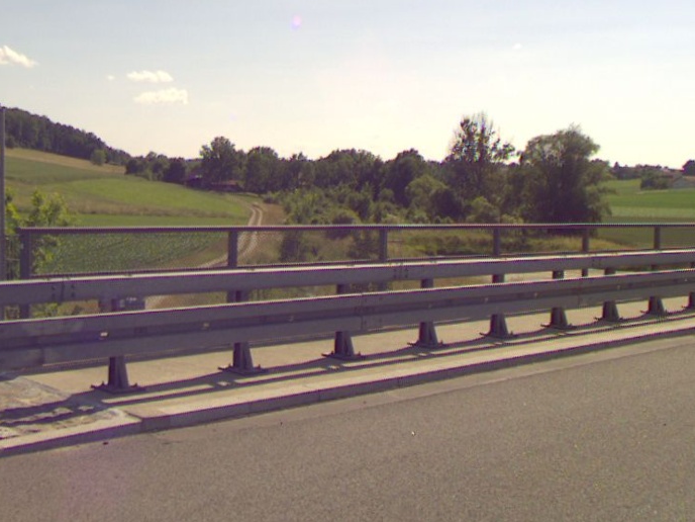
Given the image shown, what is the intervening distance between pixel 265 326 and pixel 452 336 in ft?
11.4

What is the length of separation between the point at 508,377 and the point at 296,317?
2183 millimetres

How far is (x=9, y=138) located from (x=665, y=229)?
11907 millimetres

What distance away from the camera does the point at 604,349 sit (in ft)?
37.7

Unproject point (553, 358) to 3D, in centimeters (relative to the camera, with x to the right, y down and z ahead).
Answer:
(198, 93, 1068)

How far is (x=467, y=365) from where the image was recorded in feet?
31.3

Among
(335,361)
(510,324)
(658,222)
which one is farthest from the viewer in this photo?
(658,222)

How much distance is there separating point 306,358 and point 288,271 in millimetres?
940

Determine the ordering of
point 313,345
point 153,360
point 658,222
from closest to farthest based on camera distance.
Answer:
point 153,360 < point 313,345 < point 658,222

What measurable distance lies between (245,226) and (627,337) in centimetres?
478

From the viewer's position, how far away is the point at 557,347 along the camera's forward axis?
35.8 ft

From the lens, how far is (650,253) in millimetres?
14133

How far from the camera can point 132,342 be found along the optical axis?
7080mm

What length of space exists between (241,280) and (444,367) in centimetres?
218

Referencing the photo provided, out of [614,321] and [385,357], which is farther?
[614,321]

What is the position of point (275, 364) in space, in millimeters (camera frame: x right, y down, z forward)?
(-652, 867, 8843)

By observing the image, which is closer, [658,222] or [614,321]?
[614,321]

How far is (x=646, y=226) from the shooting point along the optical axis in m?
16.7

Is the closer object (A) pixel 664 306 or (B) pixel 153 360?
(B) pixel 153 360

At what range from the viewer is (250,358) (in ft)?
27.6

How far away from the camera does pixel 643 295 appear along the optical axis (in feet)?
44.0

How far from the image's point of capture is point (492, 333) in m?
11.5

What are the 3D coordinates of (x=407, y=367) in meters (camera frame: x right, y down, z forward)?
(0.49, 0.90, 9.25)
